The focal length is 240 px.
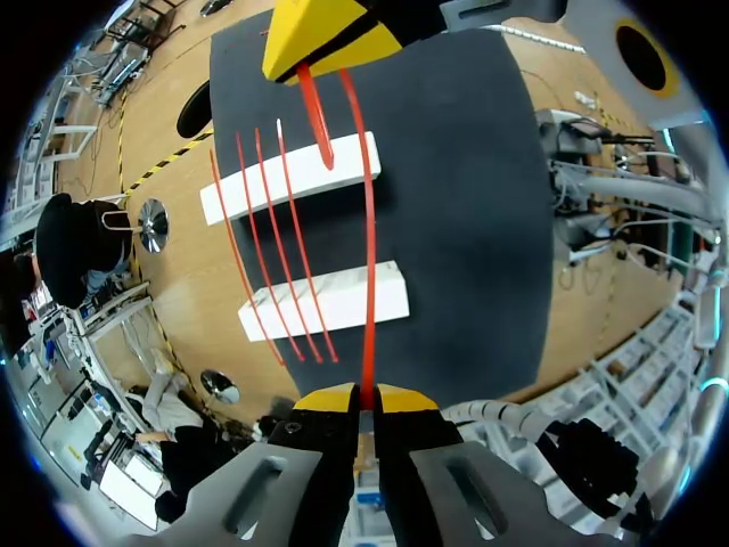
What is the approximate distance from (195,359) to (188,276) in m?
0.71

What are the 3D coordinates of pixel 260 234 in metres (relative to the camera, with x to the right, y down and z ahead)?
(-0.213, -0.093, 0.429)

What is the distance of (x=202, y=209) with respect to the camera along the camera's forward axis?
110.1cm

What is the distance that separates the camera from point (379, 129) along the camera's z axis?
1.227 feet

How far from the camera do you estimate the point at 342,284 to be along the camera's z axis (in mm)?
384

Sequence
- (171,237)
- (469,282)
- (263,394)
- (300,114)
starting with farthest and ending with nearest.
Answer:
(263,394) → (171,237) → (469,282) → (300,114)

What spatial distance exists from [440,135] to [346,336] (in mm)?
451

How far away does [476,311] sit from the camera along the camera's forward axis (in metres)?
0.50

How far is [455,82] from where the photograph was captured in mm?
335

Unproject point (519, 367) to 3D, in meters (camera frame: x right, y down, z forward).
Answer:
(0.427, 0.244, 0.561)

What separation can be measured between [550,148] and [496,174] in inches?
34.37

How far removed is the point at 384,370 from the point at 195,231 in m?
1.33

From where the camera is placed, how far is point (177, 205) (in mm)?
1082

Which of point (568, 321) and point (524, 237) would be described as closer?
point (524, 237)

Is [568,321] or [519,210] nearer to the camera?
[519,210]

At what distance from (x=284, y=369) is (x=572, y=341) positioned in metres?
2.36

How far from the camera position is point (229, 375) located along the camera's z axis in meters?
1.49

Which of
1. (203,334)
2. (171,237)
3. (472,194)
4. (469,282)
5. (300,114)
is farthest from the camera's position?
(203,334)

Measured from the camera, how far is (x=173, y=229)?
1130mm

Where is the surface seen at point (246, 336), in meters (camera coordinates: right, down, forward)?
(-0.783, 0.349, 1.365)

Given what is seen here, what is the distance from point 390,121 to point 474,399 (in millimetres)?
720

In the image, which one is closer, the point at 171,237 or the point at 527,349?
the point at 527,349

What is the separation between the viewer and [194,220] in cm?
111.9
